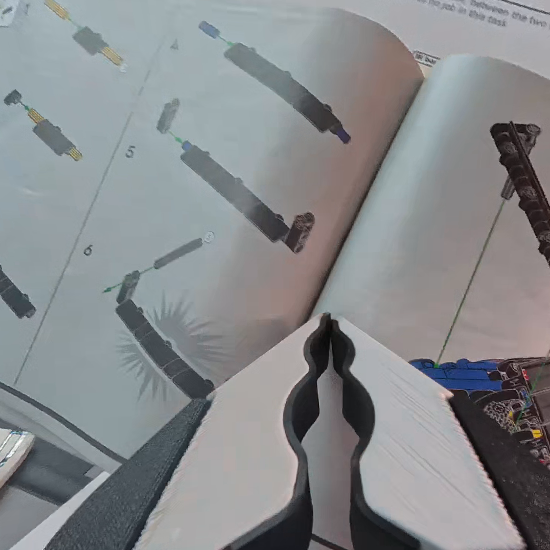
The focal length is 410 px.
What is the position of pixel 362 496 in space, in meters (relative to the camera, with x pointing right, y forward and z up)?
(0.015, 0.065, -0.039)

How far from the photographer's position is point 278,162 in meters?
0.171

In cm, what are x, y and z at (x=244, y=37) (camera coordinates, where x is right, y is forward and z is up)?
(-0.9, 19.2, 9.1)

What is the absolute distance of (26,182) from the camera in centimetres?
21.5

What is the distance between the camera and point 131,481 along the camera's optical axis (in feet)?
0.242

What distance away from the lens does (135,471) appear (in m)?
0.076

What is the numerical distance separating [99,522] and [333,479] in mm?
98

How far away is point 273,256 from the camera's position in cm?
16.3

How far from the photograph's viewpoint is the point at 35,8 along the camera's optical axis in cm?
24.3

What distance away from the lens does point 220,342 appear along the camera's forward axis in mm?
159

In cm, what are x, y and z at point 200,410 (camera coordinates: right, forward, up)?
(-1.6, 9.1, -3.1)

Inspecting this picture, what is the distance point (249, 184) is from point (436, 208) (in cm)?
7.2

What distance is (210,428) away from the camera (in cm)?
8.5

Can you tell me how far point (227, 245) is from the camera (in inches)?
6.61
